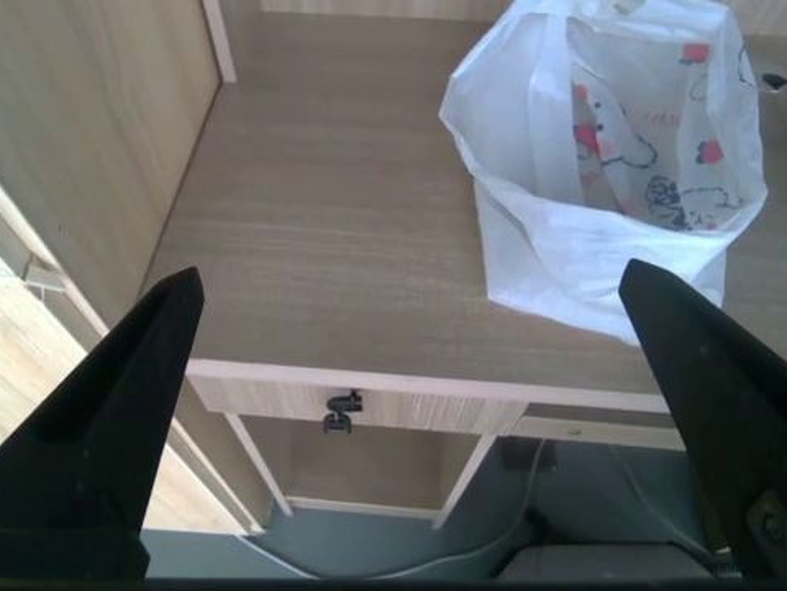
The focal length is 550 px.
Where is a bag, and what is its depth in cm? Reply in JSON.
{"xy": [600, 109], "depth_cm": 50.9}
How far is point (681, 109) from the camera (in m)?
0.476
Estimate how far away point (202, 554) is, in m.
0.957
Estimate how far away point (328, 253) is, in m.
0.441
